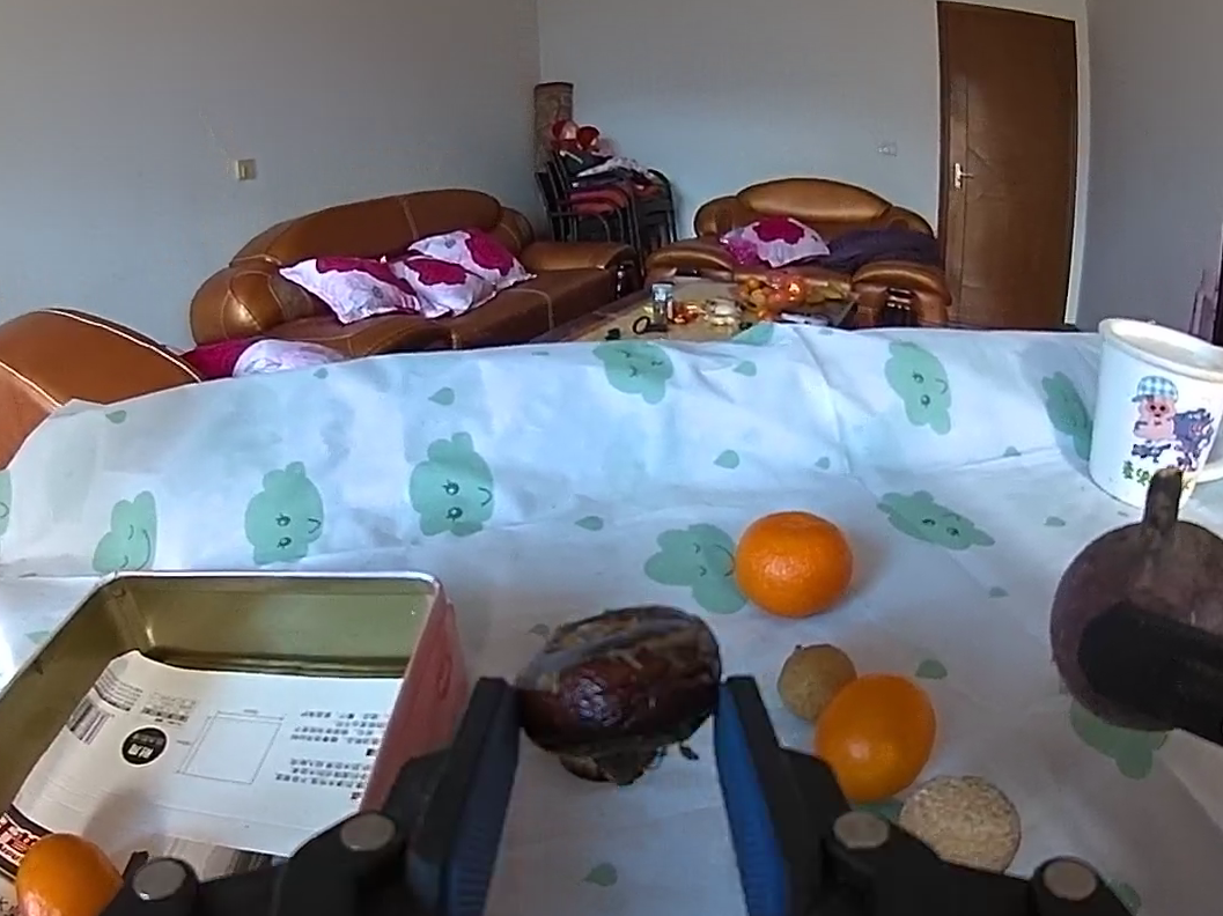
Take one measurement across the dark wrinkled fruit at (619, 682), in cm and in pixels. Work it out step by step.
Actual size ≈ 2.9 cm
Edges: (560, 627), (680, 740)
Size in the image = √((680 − 560)² + (740 − 627)²) = 165 px
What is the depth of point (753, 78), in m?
3.601
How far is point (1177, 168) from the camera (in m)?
2.191
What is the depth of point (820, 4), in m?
3.253
